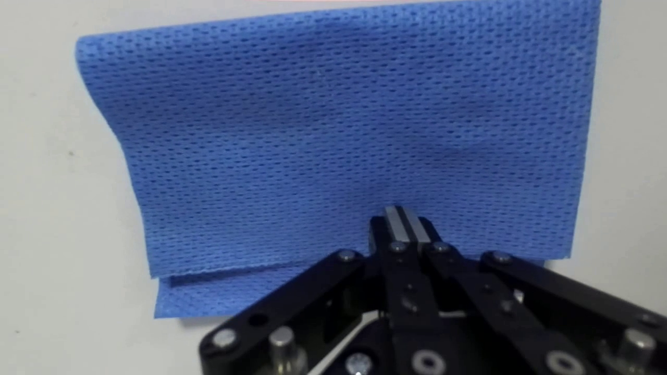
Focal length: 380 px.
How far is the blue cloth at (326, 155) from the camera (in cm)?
15.6
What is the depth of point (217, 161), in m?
0.16
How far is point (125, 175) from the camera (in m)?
0.18
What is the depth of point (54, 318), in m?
0.21
